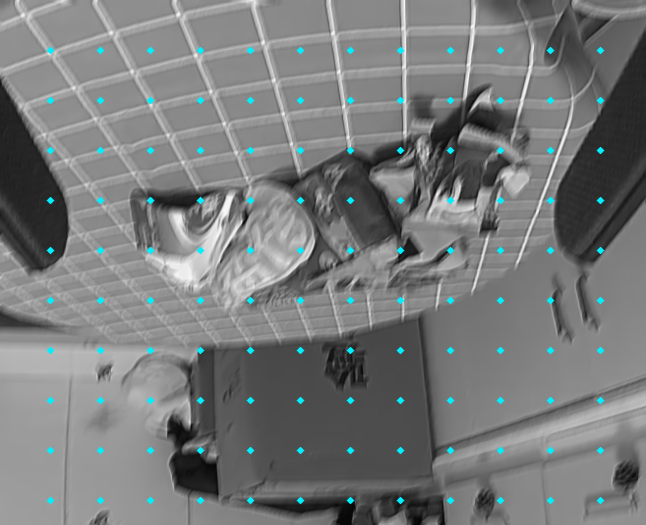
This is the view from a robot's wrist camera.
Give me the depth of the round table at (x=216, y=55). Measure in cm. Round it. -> 34
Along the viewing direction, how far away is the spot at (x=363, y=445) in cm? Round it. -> 130
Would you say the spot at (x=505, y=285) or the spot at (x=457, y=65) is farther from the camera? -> spot at (x=505, y=285)
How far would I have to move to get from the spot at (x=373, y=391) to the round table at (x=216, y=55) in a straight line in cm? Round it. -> 113
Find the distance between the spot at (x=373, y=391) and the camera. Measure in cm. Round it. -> 137
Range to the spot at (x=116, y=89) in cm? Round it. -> 35
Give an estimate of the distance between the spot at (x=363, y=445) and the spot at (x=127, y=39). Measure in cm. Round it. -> 114
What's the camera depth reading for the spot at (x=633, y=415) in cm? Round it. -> 100
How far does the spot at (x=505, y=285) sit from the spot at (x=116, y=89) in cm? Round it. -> 105
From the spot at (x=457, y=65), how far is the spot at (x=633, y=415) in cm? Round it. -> 90
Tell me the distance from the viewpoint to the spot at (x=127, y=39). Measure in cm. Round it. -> 32
